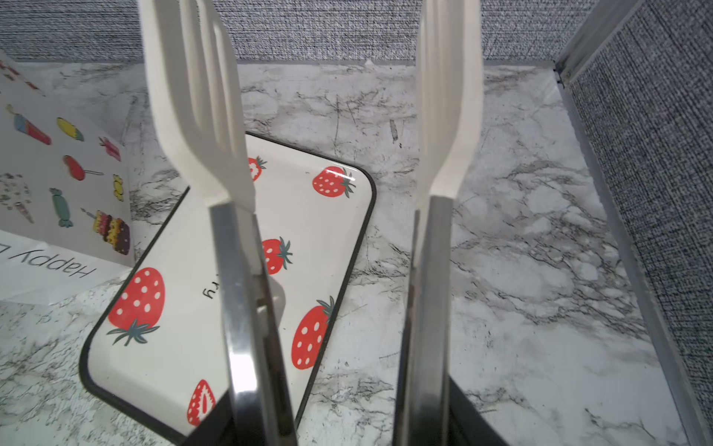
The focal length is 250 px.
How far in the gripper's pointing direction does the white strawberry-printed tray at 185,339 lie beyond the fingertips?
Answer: 14.6 cm
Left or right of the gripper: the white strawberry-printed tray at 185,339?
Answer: Left
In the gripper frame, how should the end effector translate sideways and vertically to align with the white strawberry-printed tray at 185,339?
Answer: Left 19.1 cm and down 17.5 cm
